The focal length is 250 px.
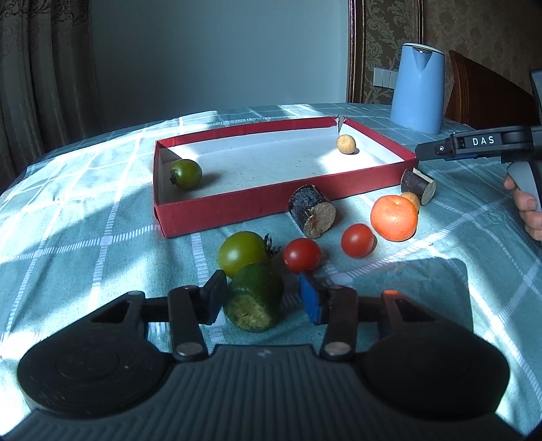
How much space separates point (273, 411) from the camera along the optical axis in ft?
0.130

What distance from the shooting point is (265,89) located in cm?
109.3

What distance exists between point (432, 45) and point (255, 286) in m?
1.475

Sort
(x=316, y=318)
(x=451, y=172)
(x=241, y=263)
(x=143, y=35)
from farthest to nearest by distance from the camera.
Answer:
(x=143, y=35) → (x=451, y=172) → (x=241, y=263) → (x=316, y=318)

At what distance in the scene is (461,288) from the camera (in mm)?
144

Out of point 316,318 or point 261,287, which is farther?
point 261,287

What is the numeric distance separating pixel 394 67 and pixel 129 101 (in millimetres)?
1300

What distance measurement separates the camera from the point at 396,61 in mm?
918

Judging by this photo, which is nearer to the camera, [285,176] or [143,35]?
[285,176]

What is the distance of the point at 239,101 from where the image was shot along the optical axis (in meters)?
1.120

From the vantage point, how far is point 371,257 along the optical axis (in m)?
0.188

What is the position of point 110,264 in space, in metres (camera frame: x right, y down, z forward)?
(-0.130, 0.042, 0.183)

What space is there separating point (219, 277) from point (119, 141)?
1.529 feet

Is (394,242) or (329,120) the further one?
(329,120)

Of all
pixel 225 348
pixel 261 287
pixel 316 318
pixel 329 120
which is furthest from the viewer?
pixel 329 120

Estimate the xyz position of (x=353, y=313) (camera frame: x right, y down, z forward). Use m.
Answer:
(0.031, 0.034, 0.079)

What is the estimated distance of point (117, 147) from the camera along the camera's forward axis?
422 millimetres

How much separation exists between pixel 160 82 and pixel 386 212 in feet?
3.907

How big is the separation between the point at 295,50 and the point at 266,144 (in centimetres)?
89.1

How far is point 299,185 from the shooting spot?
22.4cm

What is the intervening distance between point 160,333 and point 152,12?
1298 mm

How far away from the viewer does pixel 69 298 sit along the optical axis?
14.8 centimetres

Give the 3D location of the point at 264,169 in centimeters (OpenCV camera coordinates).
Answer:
(0.0, -5.7, 31.4)
